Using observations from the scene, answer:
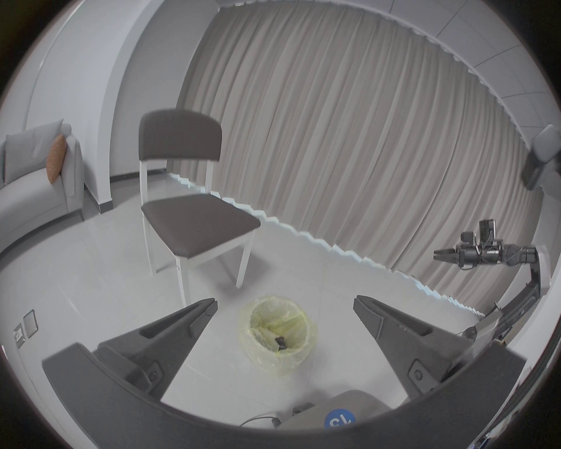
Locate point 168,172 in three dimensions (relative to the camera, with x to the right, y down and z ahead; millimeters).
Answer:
(-1768, -828, 1969)

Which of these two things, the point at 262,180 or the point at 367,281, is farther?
the point at 262,180

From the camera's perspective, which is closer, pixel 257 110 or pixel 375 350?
pixel 375 350

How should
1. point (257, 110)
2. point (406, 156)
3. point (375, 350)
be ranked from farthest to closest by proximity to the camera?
point (257, 110) → point (406, 156) → point (375, 350)

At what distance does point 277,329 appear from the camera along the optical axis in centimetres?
56.6

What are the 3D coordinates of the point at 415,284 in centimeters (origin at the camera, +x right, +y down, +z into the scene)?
(170.7, 75.0, 147.1)

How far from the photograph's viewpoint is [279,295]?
872 millimetres

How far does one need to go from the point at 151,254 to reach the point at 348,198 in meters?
1.621

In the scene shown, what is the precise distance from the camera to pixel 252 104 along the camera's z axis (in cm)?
138.3

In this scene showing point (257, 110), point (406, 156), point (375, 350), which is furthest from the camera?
point (257, 110)

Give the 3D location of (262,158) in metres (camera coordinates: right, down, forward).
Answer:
(-0.208, -0.740, 1.589)

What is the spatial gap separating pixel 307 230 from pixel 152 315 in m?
1.553

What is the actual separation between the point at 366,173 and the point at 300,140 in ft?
2.377

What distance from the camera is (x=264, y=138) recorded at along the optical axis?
4.953 ft

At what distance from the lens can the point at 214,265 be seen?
35.48 inches

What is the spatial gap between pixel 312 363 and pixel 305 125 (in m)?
1.829

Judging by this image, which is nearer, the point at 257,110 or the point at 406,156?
the point at 406,156

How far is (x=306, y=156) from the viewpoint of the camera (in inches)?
55.99

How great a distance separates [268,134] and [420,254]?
2219mm

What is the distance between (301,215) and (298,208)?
0.272ft

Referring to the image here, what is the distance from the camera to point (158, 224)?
0.403 m

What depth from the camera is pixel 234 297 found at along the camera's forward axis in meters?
0.755

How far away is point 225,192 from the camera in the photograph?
1.825 metres
